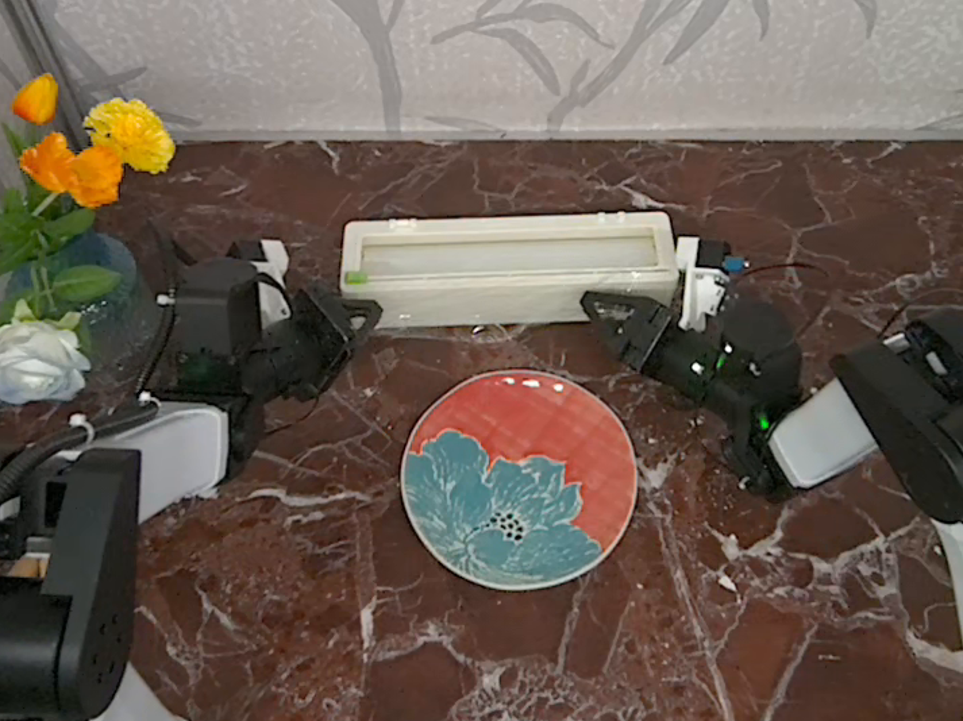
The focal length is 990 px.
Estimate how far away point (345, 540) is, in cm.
91.0
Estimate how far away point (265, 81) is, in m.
1.206
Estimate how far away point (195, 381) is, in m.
0.741
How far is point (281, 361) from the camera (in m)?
0.818
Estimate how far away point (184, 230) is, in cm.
114.1
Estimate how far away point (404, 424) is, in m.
0.983
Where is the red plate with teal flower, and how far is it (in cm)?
(515, 481), 93.4 cm
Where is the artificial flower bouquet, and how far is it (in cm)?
(37, 357), 71.0 cm
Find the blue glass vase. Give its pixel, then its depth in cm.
(93, 280), 80.4 cm
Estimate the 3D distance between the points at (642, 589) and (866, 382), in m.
0.356
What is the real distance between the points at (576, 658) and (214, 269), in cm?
44.5
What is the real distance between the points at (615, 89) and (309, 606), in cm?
68.4
